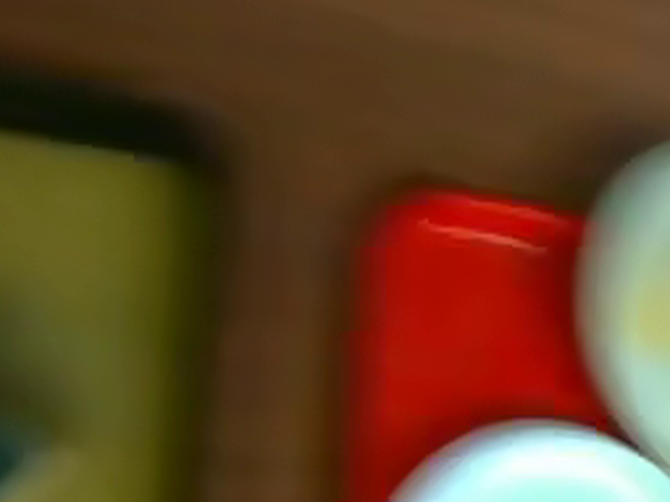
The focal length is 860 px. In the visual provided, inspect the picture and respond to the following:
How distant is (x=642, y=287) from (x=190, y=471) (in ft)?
0.760

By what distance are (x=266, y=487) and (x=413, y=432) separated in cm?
7.0

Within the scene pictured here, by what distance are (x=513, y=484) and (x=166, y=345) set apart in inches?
6.47

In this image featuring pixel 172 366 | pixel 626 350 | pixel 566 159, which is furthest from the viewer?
pixel 566 159

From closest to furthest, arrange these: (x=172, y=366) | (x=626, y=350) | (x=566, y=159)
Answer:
1. (x=172, y=366)
2. (x=626, y=350)
3. (x=566, y=159)

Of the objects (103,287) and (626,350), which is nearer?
(103,287)

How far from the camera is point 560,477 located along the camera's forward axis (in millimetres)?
379

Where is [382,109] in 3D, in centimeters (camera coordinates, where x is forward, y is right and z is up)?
(43.3, 2.4, 7.1)

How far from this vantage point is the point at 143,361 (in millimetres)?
359

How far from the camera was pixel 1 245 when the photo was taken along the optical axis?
361 mm

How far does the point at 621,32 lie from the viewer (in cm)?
49.2

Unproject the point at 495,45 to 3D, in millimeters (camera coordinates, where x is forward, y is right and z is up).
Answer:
(465, 87, 111)

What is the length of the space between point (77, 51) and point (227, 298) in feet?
0.439

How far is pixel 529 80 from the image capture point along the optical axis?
463mm

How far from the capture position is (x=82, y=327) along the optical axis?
357 millimetres

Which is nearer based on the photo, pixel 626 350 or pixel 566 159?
pixel 626 350

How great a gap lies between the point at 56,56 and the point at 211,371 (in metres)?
0.160

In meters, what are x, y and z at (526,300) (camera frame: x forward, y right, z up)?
(0.415, 0.095, -0.025)

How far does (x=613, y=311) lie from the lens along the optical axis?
40.8 centimetres

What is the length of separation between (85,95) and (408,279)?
0.169 meters

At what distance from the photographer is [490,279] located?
41.3 cm

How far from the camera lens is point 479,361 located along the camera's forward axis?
15.66 inches
